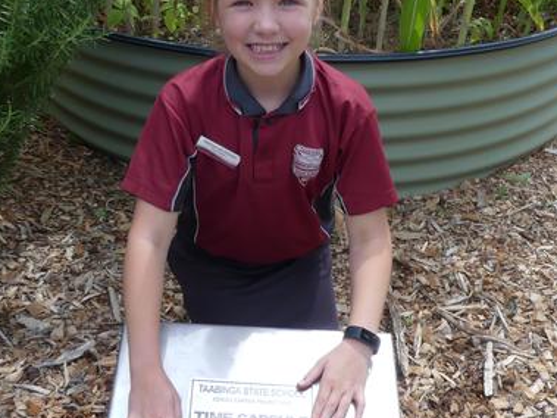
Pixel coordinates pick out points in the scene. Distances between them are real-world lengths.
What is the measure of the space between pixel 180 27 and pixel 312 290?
963 mm

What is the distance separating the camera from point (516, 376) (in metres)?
1.67

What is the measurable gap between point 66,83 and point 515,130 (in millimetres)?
1279

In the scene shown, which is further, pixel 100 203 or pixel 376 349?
pixel 100 203

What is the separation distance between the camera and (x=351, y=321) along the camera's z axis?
1.33 metres

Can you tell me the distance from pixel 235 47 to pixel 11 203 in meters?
0.96

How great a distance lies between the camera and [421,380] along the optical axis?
1647 millimetres

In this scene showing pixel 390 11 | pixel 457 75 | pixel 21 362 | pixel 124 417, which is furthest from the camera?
pixel 390 11

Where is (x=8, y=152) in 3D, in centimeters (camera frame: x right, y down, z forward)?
(-54, -11, 153)

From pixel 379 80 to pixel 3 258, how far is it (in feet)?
3.30

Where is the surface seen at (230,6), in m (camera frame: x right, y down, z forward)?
(-0.08, -0.32, 1.26)

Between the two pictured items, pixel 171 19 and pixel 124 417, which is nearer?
pixel 124 417

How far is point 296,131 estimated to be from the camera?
4.40 feet

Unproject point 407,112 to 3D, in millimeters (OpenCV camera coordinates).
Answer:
(332, -246, 2022)

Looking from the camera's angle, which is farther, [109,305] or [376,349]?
[109,305]

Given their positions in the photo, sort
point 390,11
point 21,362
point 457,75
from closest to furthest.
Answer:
point 21,362, point 457,75, point 390,11

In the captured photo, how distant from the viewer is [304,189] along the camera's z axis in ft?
4.68

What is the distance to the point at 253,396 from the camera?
4.08 ft

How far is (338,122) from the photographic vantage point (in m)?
1.36

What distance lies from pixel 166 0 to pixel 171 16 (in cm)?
13

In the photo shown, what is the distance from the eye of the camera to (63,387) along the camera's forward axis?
154cm

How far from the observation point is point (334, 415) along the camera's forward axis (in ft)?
3.99

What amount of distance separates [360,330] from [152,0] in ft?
4.08
